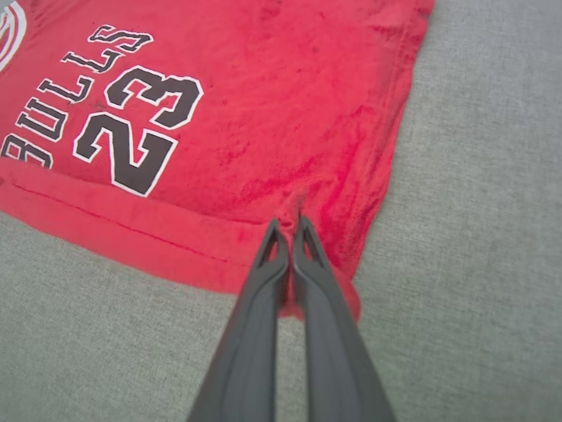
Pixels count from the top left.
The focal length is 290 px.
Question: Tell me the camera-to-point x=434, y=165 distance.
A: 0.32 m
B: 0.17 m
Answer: B

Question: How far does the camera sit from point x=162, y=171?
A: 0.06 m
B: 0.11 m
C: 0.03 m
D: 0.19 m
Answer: D

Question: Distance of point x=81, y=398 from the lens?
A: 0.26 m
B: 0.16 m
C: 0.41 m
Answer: B

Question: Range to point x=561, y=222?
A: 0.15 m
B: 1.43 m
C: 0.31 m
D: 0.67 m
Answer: A

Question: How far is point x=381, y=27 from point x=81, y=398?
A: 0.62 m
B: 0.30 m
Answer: B

